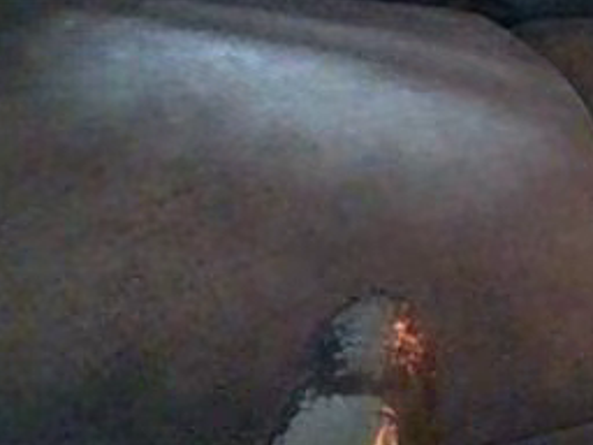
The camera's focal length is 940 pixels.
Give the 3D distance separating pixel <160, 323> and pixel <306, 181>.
It's about 0.108 m.
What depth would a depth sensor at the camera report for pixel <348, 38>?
Looks like 0.624 m.
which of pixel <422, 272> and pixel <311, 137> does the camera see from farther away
I'd go with pixel <311, 137>.
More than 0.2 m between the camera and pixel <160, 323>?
yes
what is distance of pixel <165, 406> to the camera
It's 0.377 m away.
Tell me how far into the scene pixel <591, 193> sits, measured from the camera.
I'd say 0.489 m.
